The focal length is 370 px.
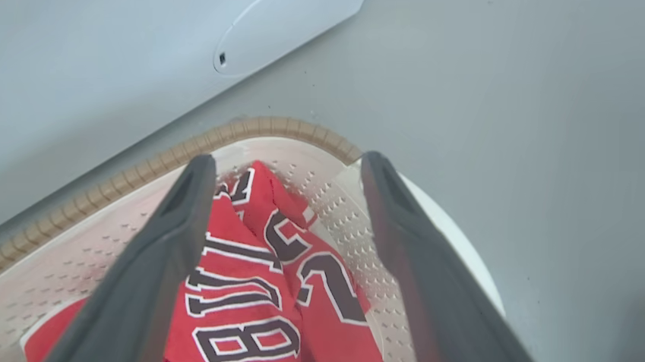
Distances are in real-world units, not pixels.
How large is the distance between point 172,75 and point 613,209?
1.432 ft

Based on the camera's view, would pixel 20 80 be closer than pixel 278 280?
Yes

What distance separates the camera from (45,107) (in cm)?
20.3

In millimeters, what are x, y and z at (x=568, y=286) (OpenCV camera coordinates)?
(231, 99, 378)

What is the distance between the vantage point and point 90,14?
0.535 ft

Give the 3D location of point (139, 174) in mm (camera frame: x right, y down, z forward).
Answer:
(-98, -3, 195)

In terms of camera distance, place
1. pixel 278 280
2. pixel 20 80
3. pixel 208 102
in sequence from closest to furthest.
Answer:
pixel 20 80 < pixel 278 280 < pixel 208 102

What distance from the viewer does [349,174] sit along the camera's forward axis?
0.712 feet

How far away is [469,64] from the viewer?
1.327 feet

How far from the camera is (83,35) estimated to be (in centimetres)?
17.2

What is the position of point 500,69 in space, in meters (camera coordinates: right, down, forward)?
(0.191, -0.121, 0.409)

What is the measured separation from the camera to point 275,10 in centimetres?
26.3

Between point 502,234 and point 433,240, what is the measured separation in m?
0.339

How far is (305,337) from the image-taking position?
246mm

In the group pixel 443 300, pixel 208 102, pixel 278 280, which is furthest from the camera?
pixel 208 102

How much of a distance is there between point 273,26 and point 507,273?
0.308 metres

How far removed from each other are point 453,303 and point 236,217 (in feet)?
0.590

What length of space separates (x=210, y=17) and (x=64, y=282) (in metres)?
0.205

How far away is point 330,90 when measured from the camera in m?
0.379

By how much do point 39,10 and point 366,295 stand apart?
0.280 meters

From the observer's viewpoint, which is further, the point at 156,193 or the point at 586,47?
the point at 586,47

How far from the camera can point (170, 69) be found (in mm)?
249

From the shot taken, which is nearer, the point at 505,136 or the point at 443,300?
the point at 443,300
